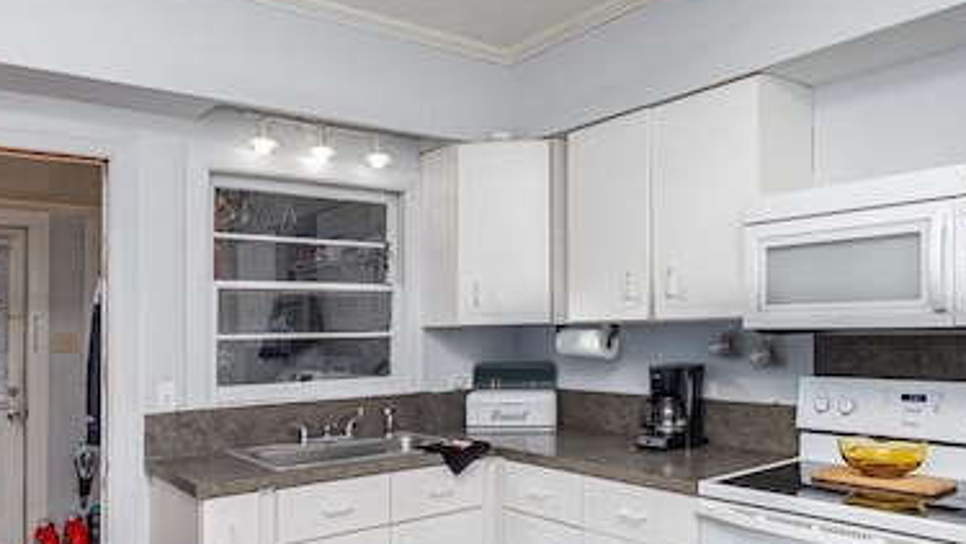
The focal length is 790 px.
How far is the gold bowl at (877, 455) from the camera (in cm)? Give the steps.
Edges: (837, 447), (925, 456)
True size ≈ 24.7 cm
Size in the image = √((925 - 837)² + (456 - 447)²) = 88 px
Depth = focal length × true size / size in the image = 790 × 24.7 / 88 = 221.7 cm
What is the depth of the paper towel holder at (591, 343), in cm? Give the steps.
Edges: (555, 343), (620, 343)
True size ≈ 28.1 cm
Size in the image = 620 - 555 = 65 px
Depth = focal length × true size / size in the image = 790 × 28.1 / 65 = 341.5 cm
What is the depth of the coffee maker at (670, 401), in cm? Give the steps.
Edges: (671, 363), (671, 450)
True size ≈ 32.5 cm
Size in the image = 450 - 363 = 87 px
Depth = focal length × true size / size in the image = 790 × 32.5 / 87 = 295.1 cm
